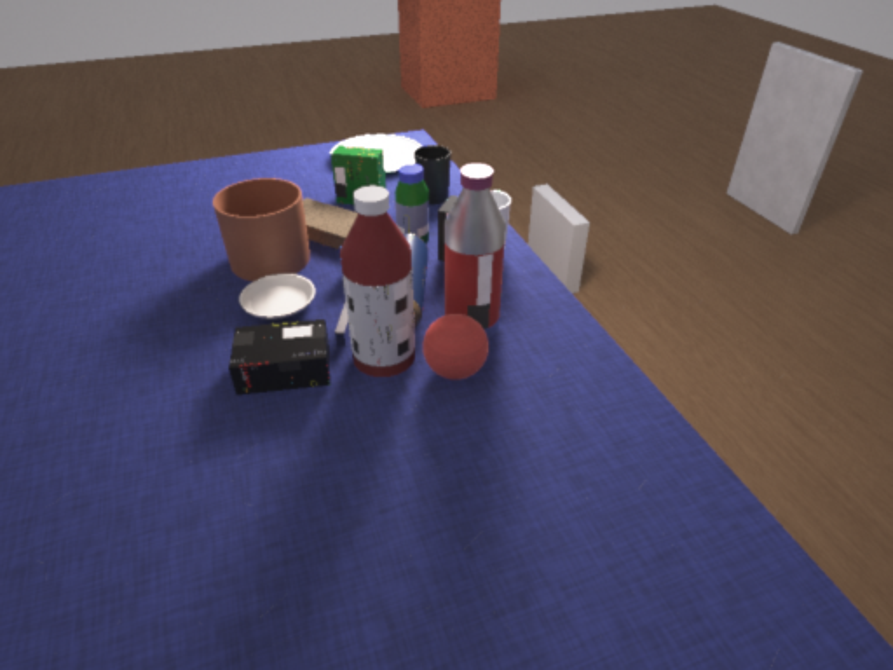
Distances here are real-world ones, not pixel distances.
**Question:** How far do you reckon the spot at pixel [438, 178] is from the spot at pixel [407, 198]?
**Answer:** about 13.0 cm

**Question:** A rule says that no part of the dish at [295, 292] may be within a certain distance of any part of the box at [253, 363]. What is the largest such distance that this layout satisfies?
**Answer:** about 4.5 cm

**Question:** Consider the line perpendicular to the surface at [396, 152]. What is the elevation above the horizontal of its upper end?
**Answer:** about 88°

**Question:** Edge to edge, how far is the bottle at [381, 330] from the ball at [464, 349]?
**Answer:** about 1.3 cm

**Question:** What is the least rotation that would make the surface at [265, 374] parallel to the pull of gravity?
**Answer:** about 0°

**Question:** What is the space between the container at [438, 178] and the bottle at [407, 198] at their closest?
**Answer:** about 7.8 cm

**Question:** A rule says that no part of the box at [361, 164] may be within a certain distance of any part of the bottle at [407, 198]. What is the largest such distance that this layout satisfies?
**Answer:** about 8.2 cm

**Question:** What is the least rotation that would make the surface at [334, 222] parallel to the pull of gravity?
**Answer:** about 89°

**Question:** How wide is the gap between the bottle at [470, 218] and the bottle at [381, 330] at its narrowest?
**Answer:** about 4.5 cm

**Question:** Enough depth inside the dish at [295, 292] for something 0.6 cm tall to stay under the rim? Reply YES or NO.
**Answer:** YES

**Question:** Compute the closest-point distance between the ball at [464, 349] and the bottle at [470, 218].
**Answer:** about 1.7 cm

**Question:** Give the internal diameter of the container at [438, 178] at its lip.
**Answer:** about 5.1 cm

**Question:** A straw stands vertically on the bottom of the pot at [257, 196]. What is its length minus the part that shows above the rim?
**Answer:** about 8.6 cm

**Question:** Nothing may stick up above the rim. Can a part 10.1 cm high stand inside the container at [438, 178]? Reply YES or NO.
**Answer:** NO

